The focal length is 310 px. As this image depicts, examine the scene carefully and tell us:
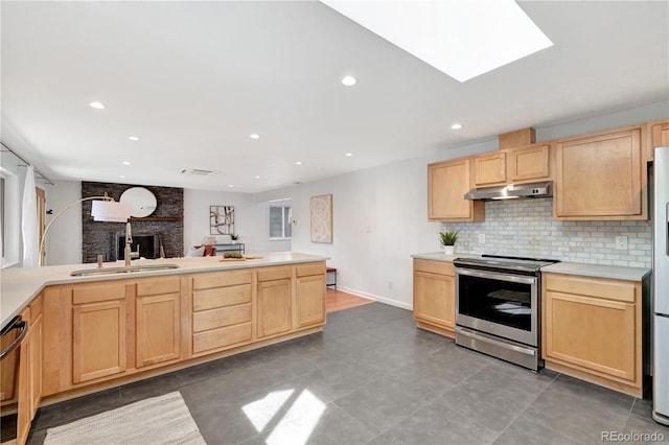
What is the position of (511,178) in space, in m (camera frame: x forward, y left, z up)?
(3.29, -1.91, 0.48)

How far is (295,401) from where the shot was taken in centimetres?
229

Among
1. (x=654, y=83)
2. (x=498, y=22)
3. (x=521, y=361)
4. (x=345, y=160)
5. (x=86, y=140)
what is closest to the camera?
(x=498, y=22)

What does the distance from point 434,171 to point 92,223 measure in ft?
25.4

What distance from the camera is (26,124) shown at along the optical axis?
3080 mm

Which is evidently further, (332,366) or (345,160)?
(345,160)

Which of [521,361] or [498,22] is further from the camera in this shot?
[521,361]

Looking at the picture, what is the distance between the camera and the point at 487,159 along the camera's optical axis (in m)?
3.49

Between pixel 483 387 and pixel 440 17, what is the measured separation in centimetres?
274

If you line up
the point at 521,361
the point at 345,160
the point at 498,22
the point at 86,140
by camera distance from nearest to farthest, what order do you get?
the point at 498,22, the point at 521,361, the point at 86,140, the point at 345,160

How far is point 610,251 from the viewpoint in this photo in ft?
9.52

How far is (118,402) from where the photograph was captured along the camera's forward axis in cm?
228

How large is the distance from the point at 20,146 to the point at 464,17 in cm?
511

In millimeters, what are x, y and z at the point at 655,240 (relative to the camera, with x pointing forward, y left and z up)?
(2115, -2224, -127)

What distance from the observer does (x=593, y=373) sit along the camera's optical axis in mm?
2520

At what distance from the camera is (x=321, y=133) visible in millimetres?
3508

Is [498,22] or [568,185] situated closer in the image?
[498,22]

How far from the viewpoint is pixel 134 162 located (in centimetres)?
499

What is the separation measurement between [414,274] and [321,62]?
2858 millimetres

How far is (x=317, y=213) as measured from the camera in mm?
6797

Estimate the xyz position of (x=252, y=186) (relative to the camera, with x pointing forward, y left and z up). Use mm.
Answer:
(7961, 2137, 939)

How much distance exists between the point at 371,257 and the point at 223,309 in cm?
307

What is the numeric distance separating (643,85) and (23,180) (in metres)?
7.68
